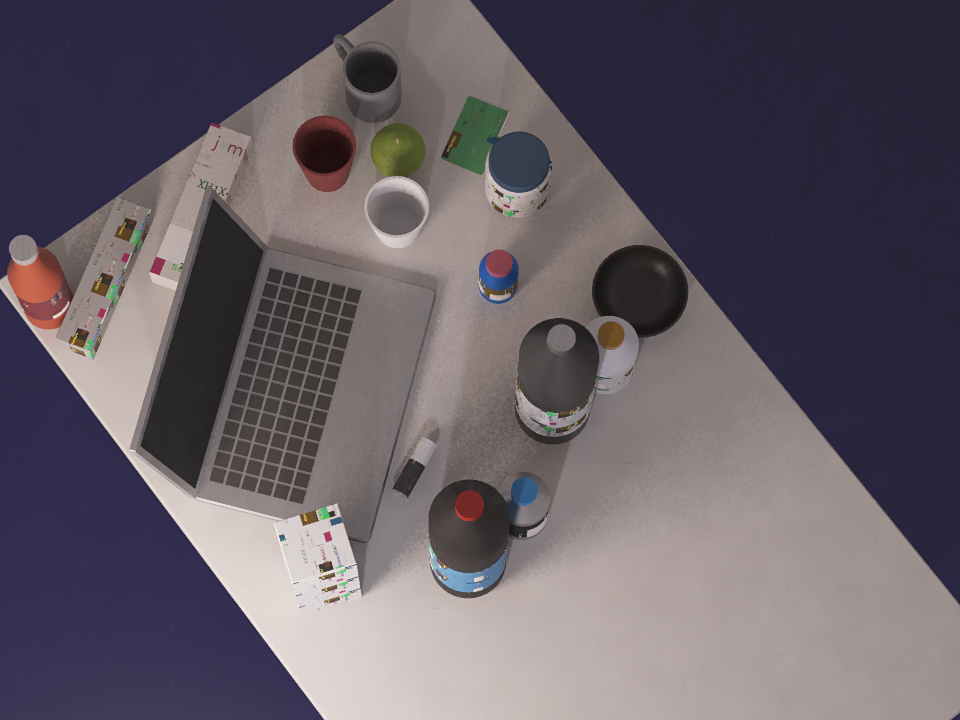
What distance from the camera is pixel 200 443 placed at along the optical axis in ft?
11.559

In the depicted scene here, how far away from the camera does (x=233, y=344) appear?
3565 millimetres

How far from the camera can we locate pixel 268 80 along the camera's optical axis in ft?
15.256

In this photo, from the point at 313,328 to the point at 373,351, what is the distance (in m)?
0.075

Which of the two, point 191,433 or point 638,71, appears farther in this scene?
point 638,71

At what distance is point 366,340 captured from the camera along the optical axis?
141.19 inches

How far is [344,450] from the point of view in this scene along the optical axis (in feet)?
11.656

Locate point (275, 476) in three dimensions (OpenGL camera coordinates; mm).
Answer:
(-235, -134, -3543)

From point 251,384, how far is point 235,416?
0.139 feet

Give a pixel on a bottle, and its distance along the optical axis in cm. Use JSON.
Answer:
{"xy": [38, 283], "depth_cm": 344.6}

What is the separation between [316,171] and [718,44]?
119.3cm

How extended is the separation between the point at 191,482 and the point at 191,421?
0.075 metres

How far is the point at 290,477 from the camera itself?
354.3 cm

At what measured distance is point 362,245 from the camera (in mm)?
3628

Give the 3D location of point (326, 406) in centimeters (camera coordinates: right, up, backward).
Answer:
(-17.8, -5.4, -356.5)

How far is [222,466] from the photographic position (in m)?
3.546

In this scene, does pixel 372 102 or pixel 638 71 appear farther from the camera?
pixel 638 71
